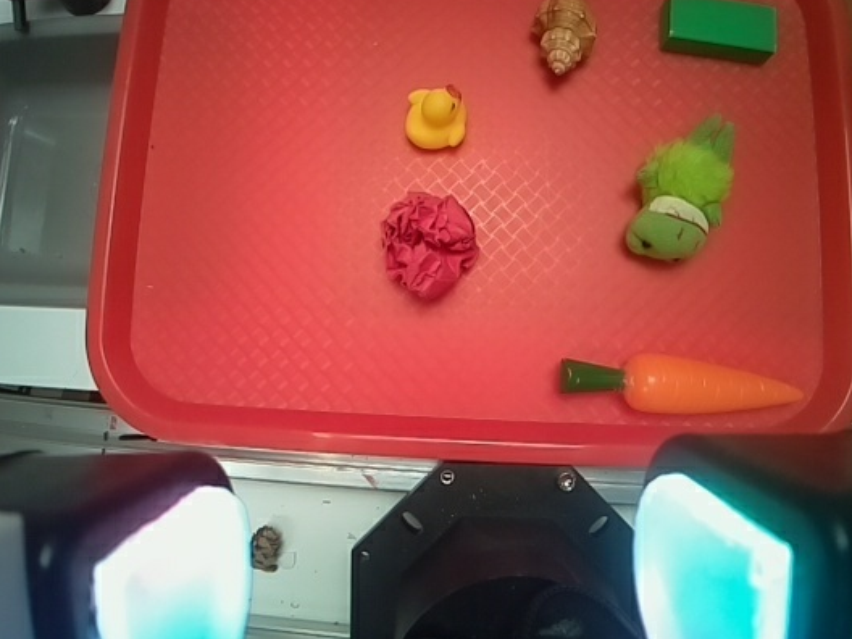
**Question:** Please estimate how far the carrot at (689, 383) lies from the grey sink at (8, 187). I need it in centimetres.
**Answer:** It's about 40.1 cm.

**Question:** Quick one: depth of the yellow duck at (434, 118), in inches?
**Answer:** It's 10.6 in away.

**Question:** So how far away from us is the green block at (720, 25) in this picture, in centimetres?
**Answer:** Estimated at 27.8 cm.

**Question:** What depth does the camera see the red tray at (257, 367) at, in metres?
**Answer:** Its depth is about 0.281 m.

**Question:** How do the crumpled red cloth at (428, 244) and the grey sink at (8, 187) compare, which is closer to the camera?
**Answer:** It's the crumpled red cloth.

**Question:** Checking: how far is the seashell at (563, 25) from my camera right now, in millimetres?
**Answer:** I'd estimate 269 mm.

